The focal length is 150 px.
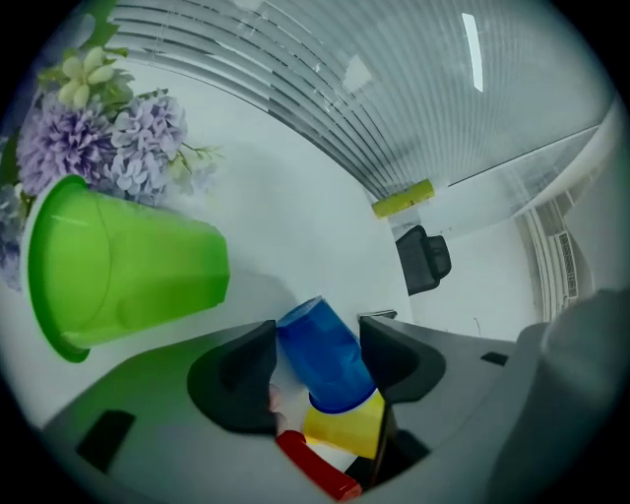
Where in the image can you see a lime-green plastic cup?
(118, 265)

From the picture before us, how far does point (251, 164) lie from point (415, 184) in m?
0.425

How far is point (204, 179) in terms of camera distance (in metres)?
0.112

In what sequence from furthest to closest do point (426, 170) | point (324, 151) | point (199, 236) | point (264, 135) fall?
point (426, 170) > point (324, 151) > point (264, 135) > point (199, 236)

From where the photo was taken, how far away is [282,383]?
0.354ft

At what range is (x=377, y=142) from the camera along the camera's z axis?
31.6 cm

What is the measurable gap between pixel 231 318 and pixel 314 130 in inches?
14.25

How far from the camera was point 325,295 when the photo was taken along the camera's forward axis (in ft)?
0.605

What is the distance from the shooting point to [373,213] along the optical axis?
45.6cm

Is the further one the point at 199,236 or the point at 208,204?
the point at 208,204

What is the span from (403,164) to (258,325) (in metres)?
0.550

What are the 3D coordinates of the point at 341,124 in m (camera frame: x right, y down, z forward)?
(0.054, -0.270, 0.265)

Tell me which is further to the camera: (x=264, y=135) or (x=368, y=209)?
(x=368, y=209)

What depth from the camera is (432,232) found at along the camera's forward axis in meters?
1.322

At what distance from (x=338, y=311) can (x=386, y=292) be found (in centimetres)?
20.9

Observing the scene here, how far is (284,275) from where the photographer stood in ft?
0.493

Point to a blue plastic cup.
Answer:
(324, 353)

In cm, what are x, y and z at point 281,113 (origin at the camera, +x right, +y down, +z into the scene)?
(-6.8, -26.0, 22.3)

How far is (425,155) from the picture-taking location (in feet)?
1.162
